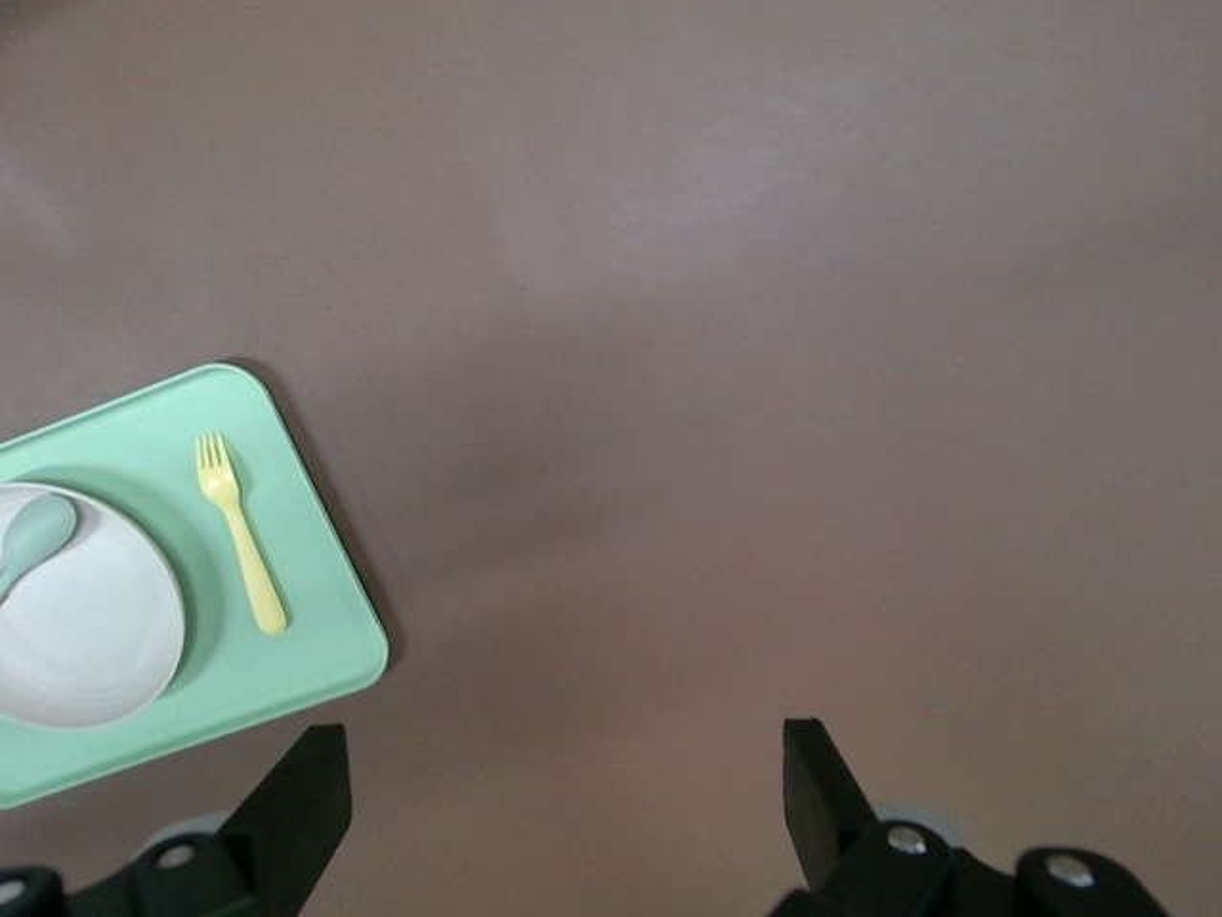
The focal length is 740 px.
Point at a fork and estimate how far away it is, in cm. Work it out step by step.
Position in the image: (218, 482)
Opposite edges: (202, 435), (272, 633)
Size in pixels = √((272 - 202)² + (633 - 435)²) = 210 px
True size ≈ 15.8 cm
Depth = focal length × true size / size in pixels = 740 × 15.8 / 210 = 55.7 cm
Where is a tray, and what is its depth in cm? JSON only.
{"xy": [125, 453], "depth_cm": 53.0}
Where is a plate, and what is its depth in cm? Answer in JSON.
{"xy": [90, 621], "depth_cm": 56.3}
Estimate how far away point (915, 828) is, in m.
0.104
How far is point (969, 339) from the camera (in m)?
0.509
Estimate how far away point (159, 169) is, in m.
0.484
